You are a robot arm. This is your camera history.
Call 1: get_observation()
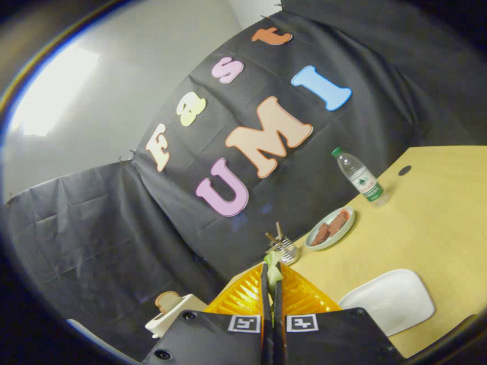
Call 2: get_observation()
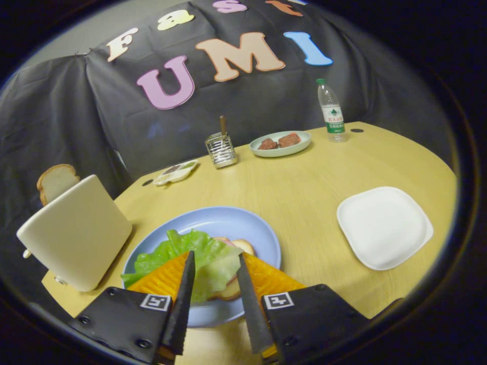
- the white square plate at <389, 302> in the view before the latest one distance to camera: 139 millimeters.
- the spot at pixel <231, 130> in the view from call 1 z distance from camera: 1012 millimeters.
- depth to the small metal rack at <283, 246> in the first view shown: 604 millimeters.
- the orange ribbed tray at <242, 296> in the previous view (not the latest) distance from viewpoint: 90 millimeters.
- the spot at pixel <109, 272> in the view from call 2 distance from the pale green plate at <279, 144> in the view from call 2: 605 millimeters.
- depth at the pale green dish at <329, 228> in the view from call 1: 554 millimeters.
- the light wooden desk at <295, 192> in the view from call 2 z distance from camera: 302 millimeters.
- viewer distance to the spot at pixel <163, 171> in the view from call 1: 1295 millimeters.
